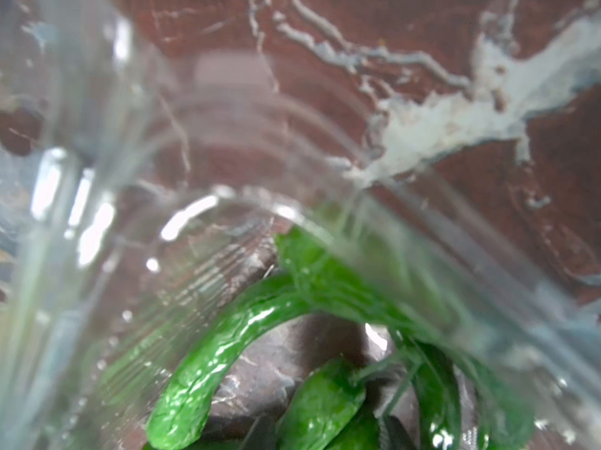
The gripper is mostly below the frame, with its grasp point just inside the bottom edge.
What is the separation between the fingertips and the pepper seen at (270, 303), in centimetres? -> Around 4.1 cm, I'd say.
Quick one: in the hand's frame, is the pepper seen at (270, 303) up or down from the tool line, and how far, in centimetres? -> Move 3.4 cm up.
